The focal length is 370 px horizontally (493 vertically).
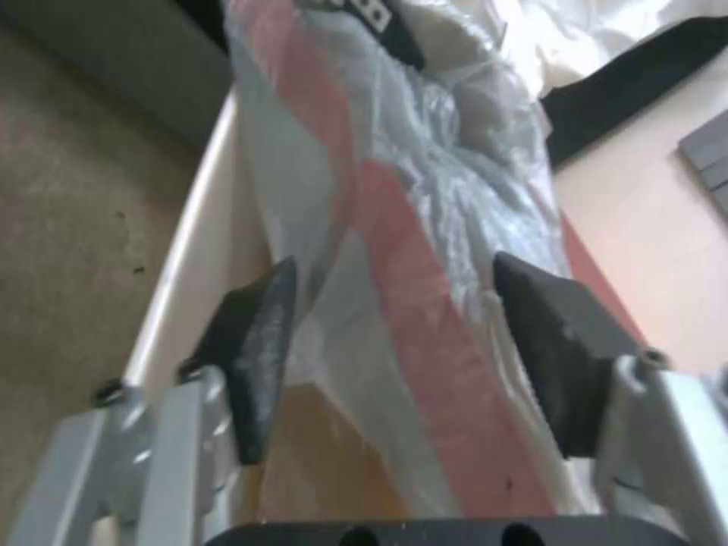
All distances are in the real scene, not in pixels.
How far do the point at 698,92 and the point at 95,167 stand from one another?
37.23 inches

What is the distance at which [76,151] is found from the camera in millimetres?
493

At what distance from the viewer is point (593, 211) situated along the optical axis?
0.663 m

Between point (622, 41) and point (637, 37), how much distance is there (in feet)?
0.067

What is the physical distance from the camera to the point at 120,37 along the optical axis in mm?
450

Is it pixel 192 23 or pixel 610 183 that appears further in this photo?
pixel 610 183

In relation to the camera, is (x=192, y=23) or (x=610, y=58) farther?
(x=610, y=58)

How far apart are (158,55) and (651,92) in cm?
79.0

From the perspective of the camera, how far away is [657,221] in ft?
1.918

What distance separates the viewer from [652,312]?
0.549m

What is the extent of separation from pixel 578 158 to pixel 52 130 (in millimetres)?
867

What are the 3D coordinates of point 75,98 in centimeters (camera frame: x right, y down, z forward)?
(-40.5, -18.5, 50.8)

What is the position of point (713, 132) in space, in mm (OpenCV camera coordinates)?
(551, -167, 570)

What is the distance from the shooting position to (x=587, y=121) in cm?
68.9

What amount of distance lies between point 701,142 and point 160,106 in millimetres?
835

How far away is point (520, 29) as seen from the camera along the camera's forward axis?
591 millimetres

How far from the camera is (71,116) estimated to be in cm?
49.9

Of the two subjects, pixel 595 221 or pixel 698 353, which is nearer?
pixel 698 353

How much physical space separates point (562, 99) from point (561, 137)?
53 mm

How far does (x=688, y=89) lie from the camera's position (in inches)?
24.32

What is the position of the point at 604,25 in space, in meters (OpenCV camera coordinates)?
(0.394, -0.306, 0.594)
